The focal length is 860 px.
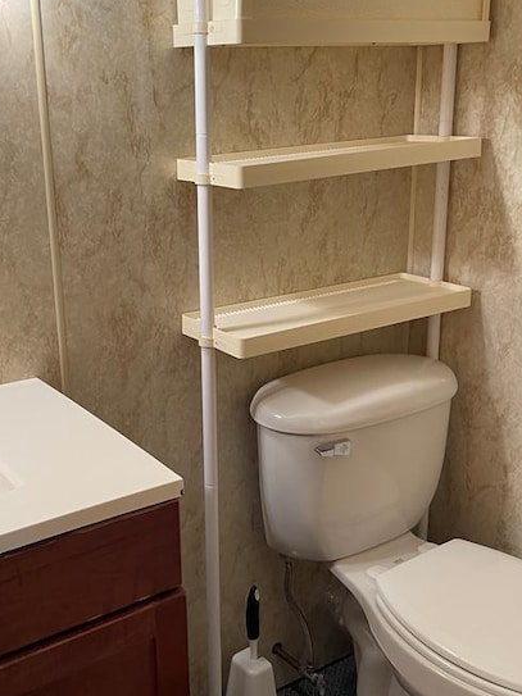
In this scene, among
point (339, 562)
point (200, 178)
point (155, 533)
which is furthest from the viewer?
point (339, 562)

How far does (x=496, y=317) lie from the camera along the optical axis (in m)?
1.81

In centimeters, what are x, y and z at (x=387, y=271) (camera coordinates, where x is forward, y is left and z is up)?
(192, -28, 17)

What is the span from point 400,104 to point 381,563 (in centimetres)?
94

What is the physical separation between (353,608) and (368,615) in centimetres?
21

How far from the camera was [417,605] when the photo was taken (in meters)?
1.52

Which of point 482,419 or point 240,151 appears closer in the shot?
point 240,151

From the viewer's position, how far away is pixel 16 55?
1.32m

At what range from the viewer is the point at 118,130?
4.78ft

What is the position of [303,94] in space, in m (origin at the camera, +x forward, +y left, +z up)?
(1.66, -0.08, 0.49)

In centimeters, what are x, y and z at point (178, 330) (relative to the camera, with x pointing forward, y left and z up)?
(162, 16, 3)

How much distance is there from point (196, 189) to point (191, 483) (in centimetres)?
59

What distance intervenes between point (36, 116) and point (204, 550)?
91 centimetres

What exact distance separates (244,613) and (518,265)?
0.93 m

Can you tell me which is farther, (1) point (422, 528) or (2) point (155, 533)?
(1) point (422, 528)

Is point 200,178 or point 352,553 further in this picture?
point 352,553

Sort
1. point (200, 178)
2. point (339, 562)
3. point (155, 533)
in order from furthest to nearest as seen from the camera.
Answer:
point (339, 562), point (200, 178), point (155, 533)

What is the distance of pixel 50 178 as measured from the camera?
4.59 feet

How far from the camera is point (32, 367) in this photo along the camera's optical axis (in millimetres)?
1465

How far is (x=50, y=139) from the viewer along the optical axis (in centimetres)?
139

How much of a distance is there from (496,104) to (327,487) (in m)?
0.82

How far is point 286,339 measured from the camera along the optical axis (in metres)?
1.55

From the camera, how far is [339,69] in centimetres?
170
